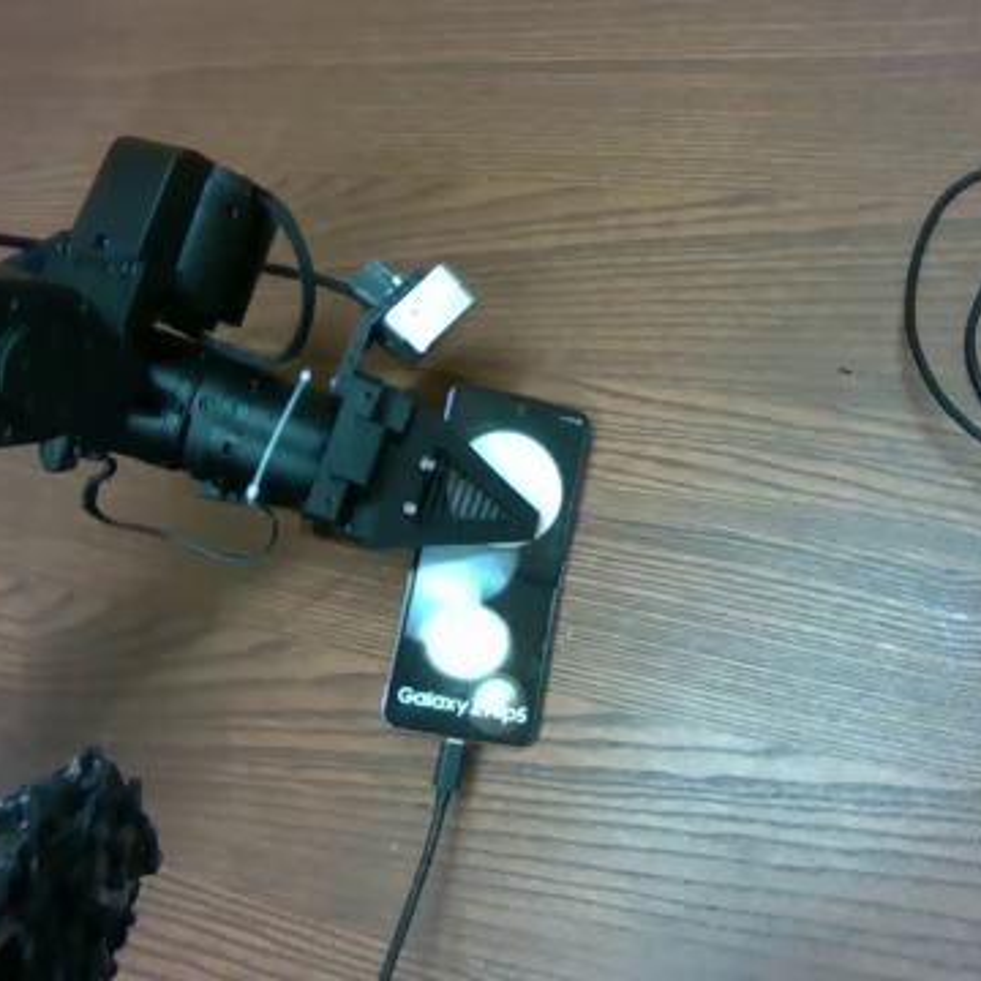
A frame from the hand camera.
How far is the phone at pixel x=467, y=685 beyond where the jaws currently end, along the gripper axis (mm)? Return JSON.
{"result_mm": 264}
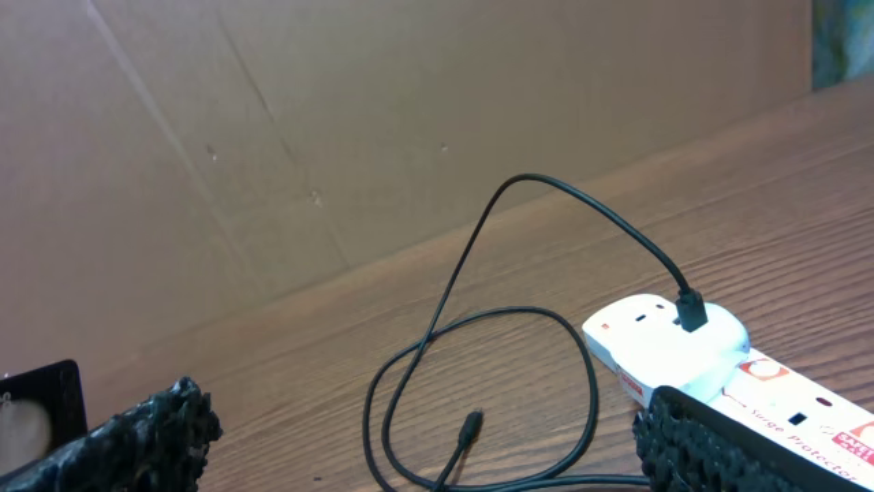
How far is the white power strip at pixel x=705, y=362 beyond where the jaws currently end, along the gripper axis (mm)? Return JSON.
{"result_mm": 114}
